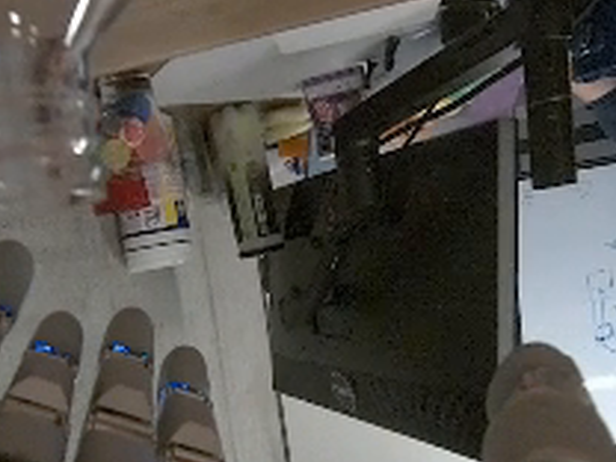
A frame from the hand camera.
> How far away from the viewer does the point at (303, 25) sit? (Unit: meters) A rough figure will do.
0.52 m
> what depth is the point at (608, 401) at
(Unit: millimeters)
1946 mm
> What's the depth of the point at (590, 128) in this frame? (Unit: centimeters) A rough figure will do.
195 cm
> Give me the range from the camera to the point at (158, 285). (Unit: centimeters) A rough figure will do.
117 cm
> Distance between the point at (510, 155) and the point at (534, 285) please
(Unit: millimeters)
1268 mm
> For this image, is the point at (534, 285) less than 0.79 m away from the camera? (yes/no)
No
